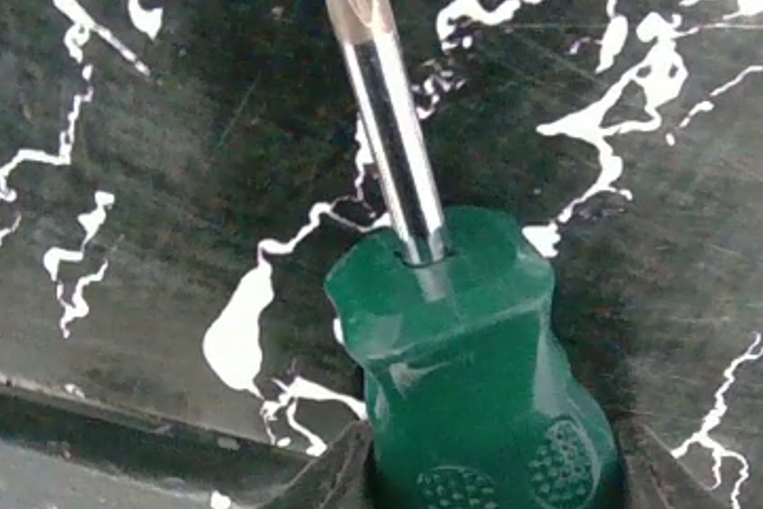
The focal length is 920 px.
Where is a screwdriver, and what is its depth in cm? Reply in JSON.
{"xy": [493, 482], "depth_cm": 11.8}
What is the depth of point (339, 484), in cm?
11.1
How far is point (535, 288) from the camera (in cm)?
11.1
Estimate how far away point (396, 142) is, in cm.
10.2
